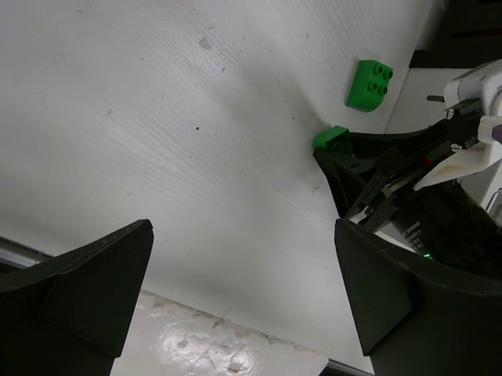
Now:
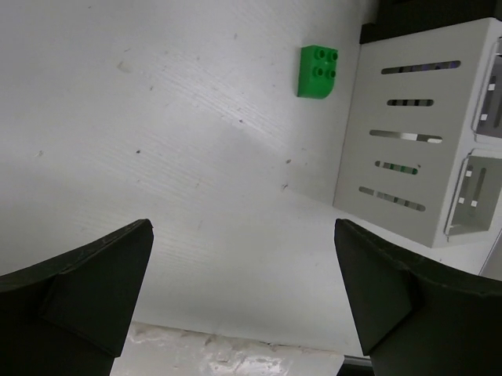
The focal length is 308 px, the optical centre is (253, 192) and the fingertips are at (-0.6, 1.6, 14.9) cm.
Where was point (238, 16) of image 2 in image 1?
[314, 17]
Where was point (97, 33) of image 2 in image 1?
[188, 5]
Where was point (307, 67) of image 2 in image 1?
[363, 80]
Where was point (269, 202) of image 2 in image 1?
[299, 200]
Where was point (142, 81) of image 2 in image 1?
[217, 61]
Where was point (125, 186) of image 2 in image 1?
[177, 159]
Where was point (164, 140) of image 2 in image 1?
[222, 122]
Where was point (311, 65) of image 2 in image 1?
[368, 78]
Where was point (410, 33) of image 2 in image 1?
[458, 67]
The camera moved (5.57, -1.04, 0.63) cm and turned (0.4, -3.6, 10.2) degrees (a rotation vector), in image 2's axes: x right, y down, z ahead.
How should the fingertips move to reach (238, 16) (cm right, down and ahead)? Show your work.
In image 1: (314, 17)
Lens distortion: small
Corrected for the turn = (314, 17) rotated by (-0.4, 3.6, -10.2) degrees = (302, 8)
Disparity in x = 302 - 238 = 64 px
Pixels from centre = 302 - 253 = 49 px
Depth = (focal length * move right - pixels from centre * move ahead) / disparity = (308 * 5.57 - 49 * 0.63) / 64 = (1715.56 - 30.87) / 64 = 1684.69 / 64 = 26.3 cm
Right of the camera ~ -1.2 cm
Down from the camera ~ -15.2 cm
Offset = (right, down, depth) - fingertips = (-1.2, -15.2, 26.3) - (-0.6, 1.6, 14.9) = (-0.6, -16.8, 11.4) cm
Is that point where the fingertips would close? no
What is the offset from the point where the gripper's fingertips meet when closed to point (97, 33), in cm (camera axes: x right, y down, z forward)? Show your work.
In image 1: (188, 5)
Lens distortion: small
Corrected for the turn = (188, 5) rotated by (-0.4, 3.6, -10.2) degrees = (177, 23)
Disparity in x = 177 - 97 = 80 px
Pixels from centre = 177 - 253 = -76 px
Depth = (focal length * move right - pixels from centre * move ahead) / disparity = (308 * 5.57 - (-76) * 0.63) / 80 = (1715.56 - (-47.88)) / 80 = 1763.44 / 80 = 22.0 cm
Right of the camera ~ -11.2 cm
Down from the camera ~ -11.5 cm
Offset = (right, down, depth) - fingertips = (-11.2, -11.5, 22.0) - (-0.6, 1.6, 14.9) = (-10.6, -13.1, 7.1) cm
Is that point where the fingertips would close? no
